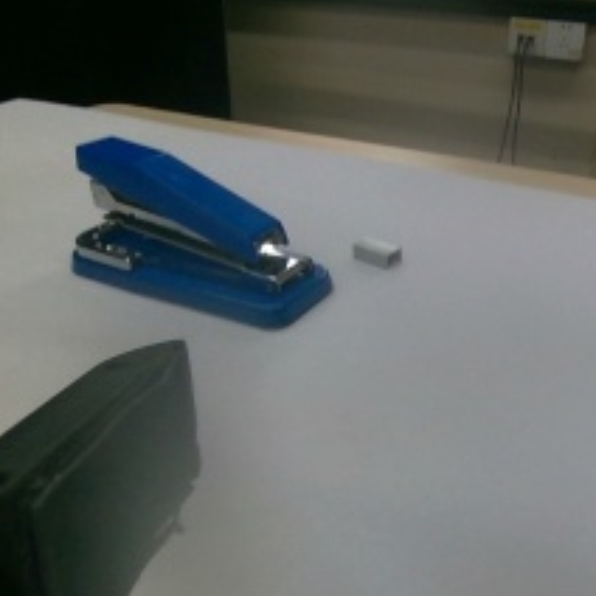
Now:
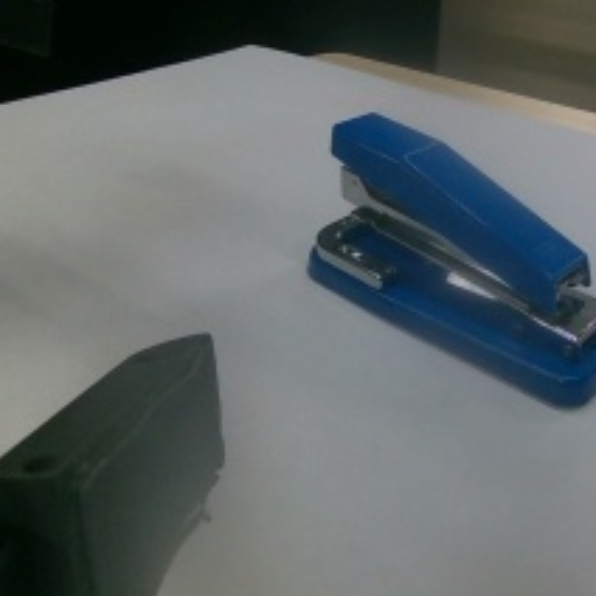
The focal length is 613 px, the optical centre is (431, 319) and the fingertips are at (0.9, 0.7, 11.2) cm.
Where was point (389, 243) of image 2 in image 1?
[135, 235]
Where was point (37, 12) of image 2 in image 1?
out of view
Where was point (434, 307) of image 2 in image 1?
[174, 277]
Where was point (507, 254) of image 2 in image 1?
[216, 224]
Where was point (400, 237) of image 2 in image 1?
[146, 230]
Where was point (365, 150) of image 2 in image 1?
[105, 164]
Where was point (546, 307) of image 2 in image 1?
[251, 260]
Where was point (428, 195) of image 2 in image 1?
[155, 189]
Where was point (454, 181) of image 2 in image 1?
[175, 178]
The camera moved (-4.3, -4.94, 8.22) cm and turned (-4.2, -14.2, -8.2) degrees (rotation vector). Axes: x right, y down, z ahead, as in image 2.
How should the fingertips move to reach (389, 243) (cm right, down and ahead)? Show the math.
Same point in image 1: (135, 235)
Lens distortion: small
With the camera's turn undone = (135, 235) rotated by (4.2, 14.2, 8.2) degrees = (319, 169)
Parallax in y = 169 - 243 = -74 px
Pixels from centre = 169 - 319 = -150 px
Depth = (focal length × move down - pixels from centre × move ahead) / parallax = (613 × (-4.94) - (-150) × 8.22) / (-74) = (-3028.22 - (-1233)) / (-74) = -1795.22 / (-74) = 24.3 cm
Right of the camera = (x - centre x) × depth / focal length = (389 - 431) × 24.3 / 613 = -1.7 cm
Down from the camera = (y - centre y) × depth / focal length = (243 - 319) × 24.3 / 613 = -3.0 cm
From the fingertips = (right, down, depth) - fingertips = (-1.7, -3.0, 24.3) - (0.9, 0.7, 11.2) = (-2.6, -3.7, 13.1) cm
Between the fingers? no
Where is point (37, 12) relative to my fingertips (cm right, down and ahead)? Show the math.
Same point in image 1: out of view, so can't triangulate
Depth by eye ≈ 21.5 cm
Right of the camera ≈ -14.0 cm
Down from the camera ≈ -10.9 cm
From the fingertips = (right, down, depth) - fingertips = (-14.0, -10.9, 21.5) - (0.9, 0.7, 11.2) = (-14.9, -11.6, 10.3) cm
Between the fingers? no
